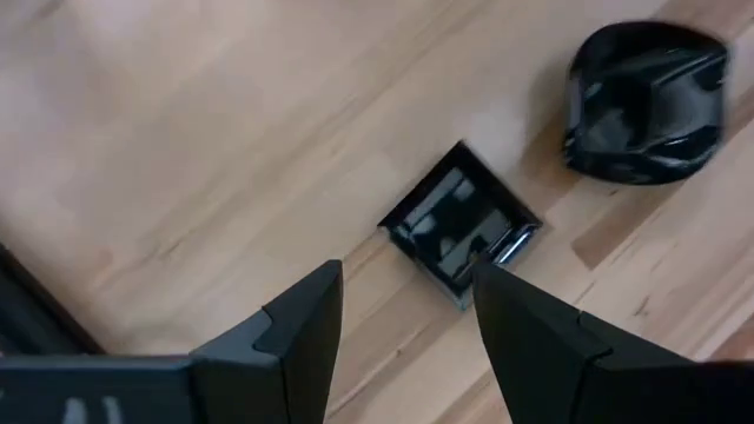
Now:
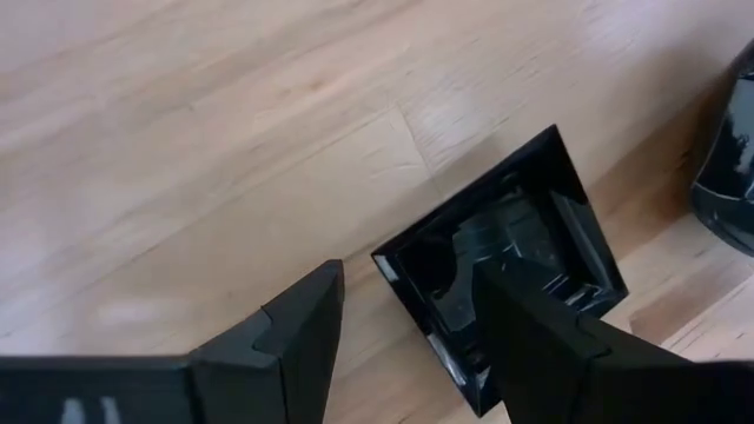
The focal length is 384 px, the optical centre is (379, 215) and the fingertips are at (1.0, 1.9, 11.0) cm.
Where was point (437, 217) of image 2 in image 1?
[413, 197]
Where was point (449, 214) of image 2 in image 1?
[420, 194]
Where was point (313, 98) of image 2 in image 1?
[335, 158]
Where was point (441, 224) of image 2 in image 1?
[416, 199]
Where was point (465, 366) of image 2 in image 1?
[457, 291]
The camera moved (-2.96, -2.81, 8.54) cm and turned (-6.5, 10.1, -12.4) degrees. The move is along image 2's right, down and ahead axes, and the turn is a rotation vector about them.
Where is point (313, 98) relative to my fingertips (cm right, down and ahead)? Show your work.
In image 1: (335, 158)
Lens distortion: small
With the camera's turn undone = (335, 158) rotated by (6.5, -10.1, 12.4) degrees = (282, 94)
Shift in x = 282 - 313 = -31 px
Pixels from centre = 282 - 379 = -97 px
Depth = (focal length * move right - pixels from centre * move ahead) / shift = (384 * (-2.96) - (-97) * 8.54) / (-31) = (-1136.64 - (-828.38)) / (-31) = -308.26 / (-31) = 9.9 cm
Right of the camera = (x - centre x) * depth / focal length = (313 - 379) * 9.9 / 384 = -1.7 cm
Down from the camera = (y - centre y) * depth / focal length = (98 - 215) * 9.9 / 384 = -3.0 cm
Offset = (right, down, depth) - fingertips = (-1.7, -3.0, 9.9) - (1.0, 1.9, 11.0) = (-2.7, -4.9, -1.1) cm
If I closed now, would that point be between the fingertips? no
